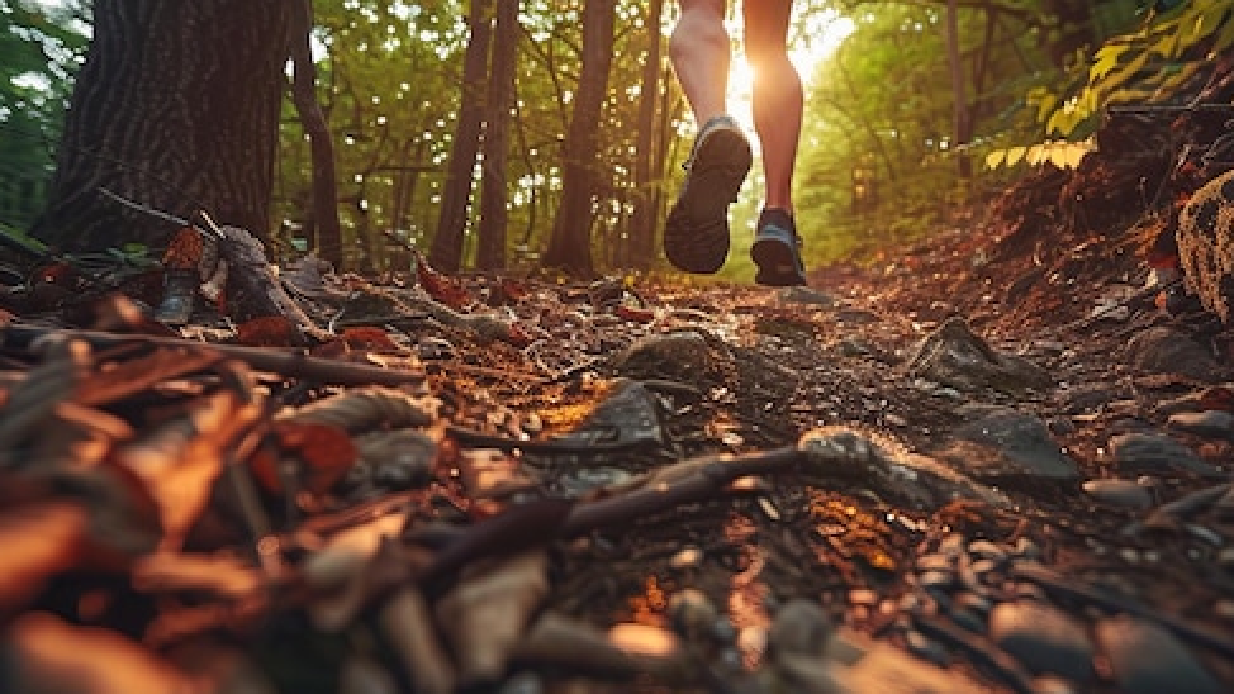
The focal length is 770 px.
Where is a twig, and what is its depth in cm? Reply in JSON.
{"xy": [249, 353], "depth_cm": 41.2}
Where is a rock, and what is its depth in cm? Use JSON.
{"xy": [974, 363], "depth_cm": 72.2}
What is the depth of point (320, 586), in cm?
27.2
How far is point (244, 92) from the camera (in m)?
0.95
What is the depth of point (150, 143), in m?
0.89
